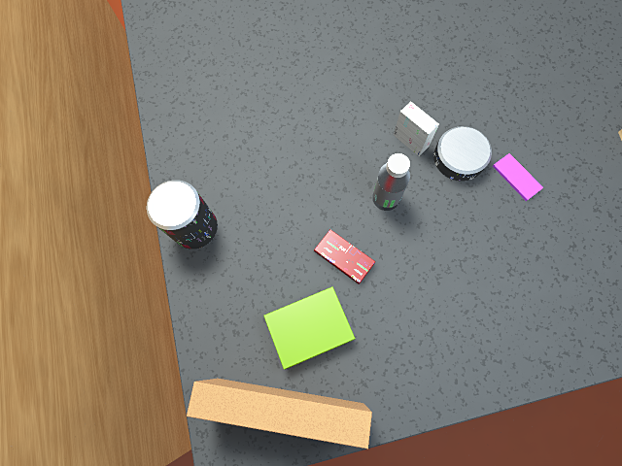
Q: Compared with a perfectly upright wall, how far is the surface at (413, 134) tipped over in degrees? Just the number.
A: 0
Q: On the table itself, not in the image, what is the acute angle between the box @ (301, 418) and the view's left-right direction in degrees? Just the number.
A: 9
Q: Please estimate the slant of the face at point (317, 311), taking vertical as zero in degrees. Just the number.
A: 90
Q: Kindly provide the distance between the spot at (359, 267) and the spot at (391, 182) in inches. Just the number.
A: 6
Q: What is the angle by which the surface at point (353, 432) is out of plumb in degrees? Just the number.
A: 90
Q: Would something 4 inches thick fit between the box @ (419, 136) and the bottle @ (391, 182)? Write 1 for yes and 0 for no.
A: 0
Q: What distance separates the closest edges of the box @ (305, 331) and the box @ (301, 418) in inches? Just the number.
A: 1
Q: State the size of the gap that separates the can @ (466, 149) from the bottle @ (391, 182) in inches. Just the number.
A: 3
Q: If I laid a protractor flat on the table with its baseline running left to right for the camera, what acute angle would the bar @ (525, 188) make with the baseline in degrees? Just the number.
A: 54
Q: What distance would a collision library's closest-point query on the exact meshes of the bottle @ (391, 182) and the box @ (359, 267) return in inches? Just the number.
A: 3
